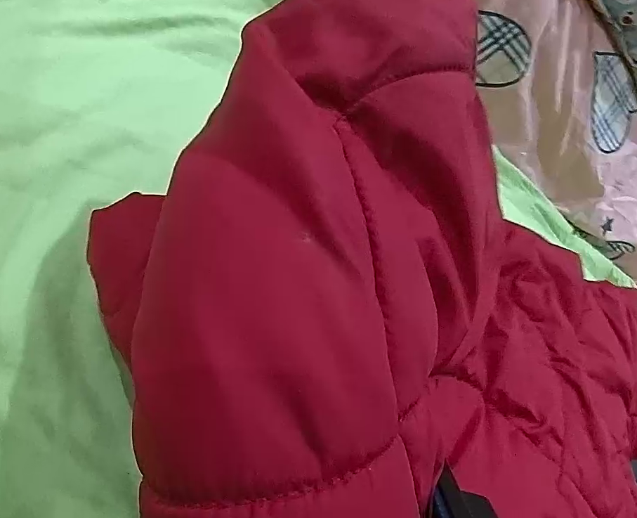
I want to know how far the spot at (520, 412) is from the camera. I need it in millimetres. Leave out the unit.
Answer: 199
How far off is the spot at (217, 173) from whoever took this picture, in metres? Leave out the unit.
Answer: 0.079
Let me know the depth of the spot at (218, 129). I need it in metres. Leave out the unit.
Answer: 0.085
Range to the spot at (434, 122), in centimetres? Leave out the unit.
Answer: 9.6
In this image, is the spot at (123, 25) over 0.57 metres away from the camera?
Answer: no
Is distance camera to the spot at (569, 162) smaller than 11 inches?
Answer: no
